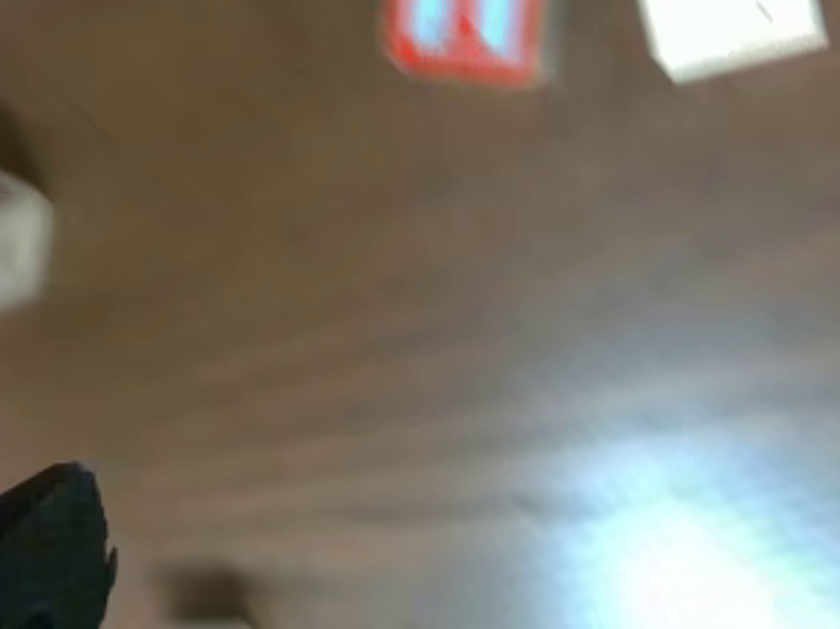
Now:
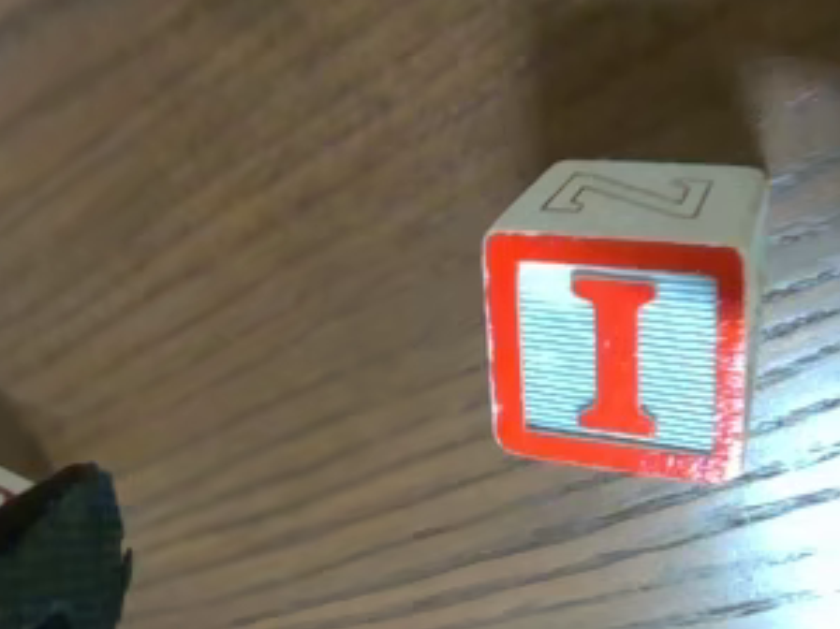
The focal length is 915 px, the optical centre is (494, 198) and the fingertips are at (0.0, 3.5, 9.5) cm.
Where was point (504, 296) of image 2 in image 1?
out of view
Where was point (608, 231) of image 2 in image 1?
out of view
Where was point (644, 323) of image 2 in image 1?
out of view
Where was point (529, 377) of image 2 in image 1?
[418, 18]
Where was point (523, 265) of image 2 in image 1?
out of view
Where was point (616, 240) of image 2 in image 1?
out of view
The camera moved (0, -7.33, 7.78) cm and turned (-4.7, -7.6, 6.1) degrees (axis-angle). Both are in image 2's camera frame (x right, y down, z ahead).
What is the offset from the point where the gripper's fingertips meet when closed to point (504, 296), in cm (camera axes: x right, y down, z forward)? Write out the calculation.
Same point in image 1: out of view, so can't triangulate
Depth by eye ≈ 10.6 cm
Right of the camera = (x - centre x) · depth / focal length = (504 - 494) · 10.6 / 915 = 0.1 cm
Down from the camera = (y - centre y) · depth / focal length = (296 - 198) · 10.6 / 915 = 1.1 cm
Offset = (right, down, depth) - fingertips = (0.1, 1.1, 10.6) - (0.0, 3.5, 9.5) = (0.1, -2.4, 1.1) cm
Between the fingers? no
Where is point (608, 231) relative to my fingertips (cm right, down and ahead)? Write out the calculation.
Same point in image 1: out of view, so can't triangulate
Depth by eye ≈ 10.0 cm
Right of the camera = (x - centre x) · depth / focal length = (608 - 494) · 10.0 / 915 = 1.2 cm
Down from the camera = (y - centre y) · depth / focal length = (231 - 198) · 10.0 / 915 = 0.4 cm
Offset = (right, down, depth) - fingertips = (1.2, 0.4, 10.0) - (0.0, 3.5, 9.5) = (1.2, -3.1, 0.5) cm
Between the fingers? no
